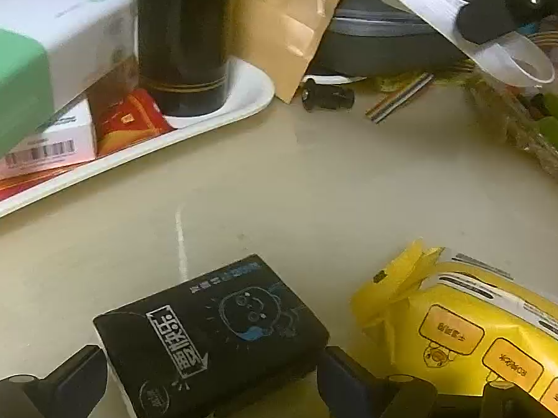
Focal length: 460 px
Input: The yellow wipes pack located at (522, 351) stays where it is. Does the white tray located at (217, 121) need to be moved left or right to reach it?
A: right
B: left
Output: A
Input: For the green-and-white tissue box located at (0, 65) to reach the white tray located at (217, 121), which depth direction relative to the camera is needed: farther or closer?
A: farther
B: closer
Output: A
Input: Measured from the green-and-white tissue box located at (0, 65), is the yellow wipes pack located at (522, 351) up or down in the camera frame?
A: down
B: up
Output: A
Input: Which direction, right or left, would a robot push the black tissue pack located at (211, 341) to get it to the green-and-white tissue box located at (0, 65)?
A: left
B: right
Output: A
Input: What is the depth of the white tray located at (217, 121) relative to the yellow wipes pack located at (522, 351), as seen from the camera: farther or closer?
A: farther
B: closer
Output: A
